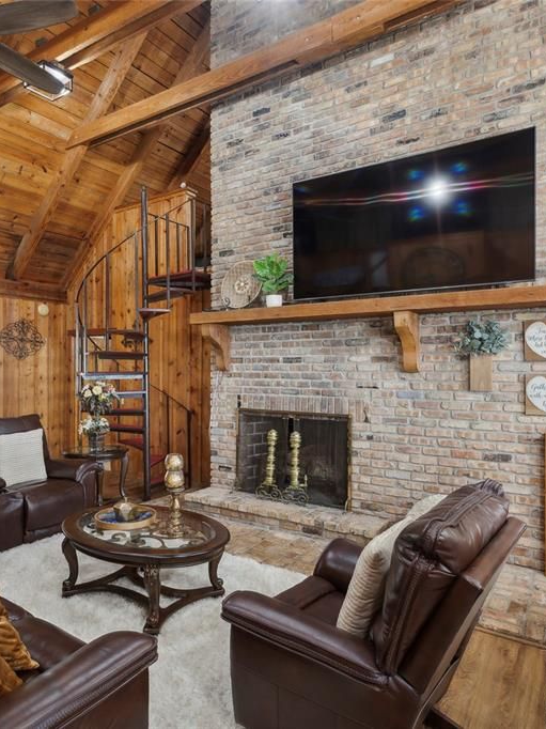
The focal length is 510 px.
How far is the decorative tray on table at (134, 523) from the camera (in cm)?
302.3
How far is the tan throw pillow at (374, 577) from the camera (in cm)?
165.2
